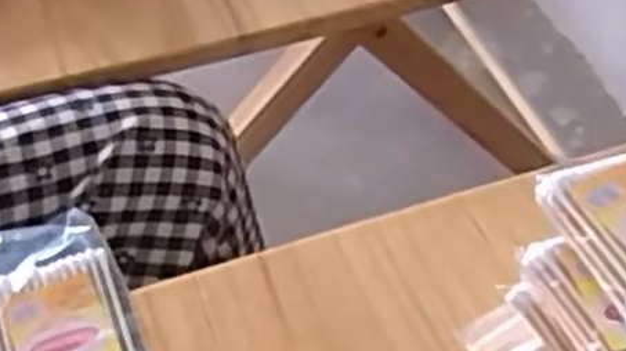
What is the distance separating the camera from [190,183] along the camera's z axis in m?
0.51

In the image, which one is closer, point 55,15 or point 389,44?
point 55,15

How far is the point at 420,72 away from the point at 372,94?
46.9 centimetres

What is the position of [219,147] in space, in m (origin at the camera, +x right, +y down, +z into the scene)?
(-0.049, -0.015, 0.525)

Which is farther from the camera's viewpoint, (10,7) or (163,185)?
(10,7)

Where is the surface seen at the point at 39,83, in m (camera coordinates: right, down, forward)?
(-0.138, -0.047, 0.511)

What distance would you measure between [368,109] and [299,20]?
78.2cm

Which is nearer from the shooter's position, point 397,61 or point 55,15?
point 55,15

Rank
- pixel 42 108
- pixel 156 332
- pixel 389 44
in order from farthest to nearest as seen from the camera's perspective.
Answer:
pixel 389 44, pixel 42 108, pixel 156 332

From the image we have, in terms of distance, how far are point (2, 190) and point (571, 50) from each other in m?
1.02

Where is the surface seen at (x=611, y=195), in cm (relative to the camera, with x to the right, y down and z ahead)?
(10.7, 0.7, 37.5)

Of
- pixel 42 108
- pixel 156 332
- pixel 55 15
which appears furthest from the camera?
pixel 55 15

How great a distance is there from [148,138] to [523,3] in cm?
92.2

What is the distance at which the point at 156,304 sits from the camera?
42.5cm

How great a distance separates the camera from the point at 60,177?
476 millimetres

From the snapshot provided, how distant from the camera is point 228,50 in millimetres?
543

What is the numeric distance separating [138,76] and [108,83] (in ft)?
0.06

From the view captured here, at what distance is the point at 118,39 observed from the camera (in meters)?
0.53

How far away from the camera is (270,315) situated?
16.73 inches

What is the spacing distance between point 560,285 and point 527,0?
99.8cm

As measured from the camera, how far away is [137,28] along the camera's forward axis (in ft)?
1.78

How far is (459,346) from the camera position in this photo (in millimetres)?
418

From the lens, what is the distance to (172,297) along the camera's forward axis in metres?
0.43
